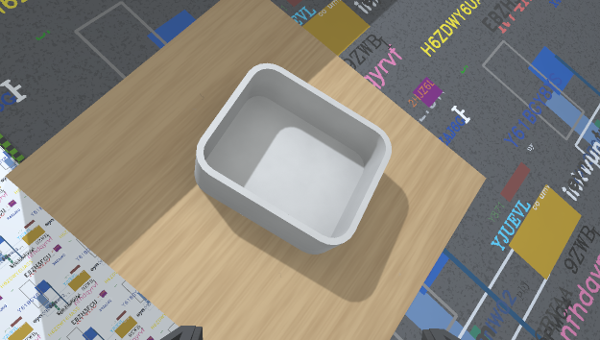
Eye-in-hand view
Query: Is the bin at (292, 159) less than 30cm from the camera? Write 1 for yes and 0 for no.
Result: 0
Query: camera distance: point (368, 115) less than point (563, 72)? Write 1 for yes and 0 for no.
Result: 1
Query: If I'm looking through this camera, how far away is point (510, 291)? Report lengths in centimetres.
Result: approximately 50.0cm
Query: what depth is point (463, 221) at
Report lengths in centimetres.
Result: approximately 51.4cm
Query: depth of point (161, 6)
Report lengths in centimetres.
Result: approximately 50.6cm
